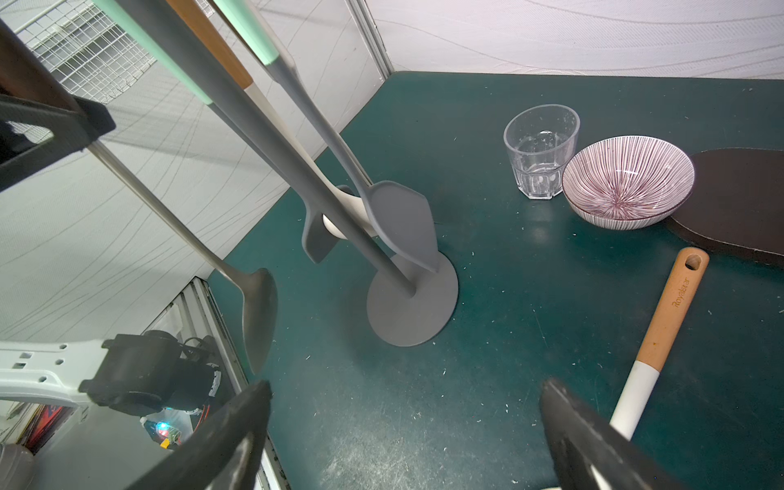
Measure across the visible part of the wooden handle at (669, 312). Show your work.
Physical size ≈ 12.2 cm
Opposite edges: (648, 364), (697, 248)
Apparent size = √((697 - 648)² + (364 - 248)²) = 126 px
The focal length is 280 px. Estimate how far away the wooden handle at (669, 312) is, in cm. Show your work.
Distance = focal length × physical size / apparent size = 280 × 12.2 / 126 = 27.1 cm
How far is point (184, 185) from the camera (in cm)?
59.0
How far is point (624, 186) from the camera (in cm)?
33.2
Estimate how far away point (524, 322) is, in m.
0.316
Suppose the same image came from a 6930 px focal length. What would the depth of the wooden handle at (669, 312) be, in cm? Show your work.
Distance = focal length × physical size / apparent size = 6930 × 12.2 / 126 = 671.0 cm
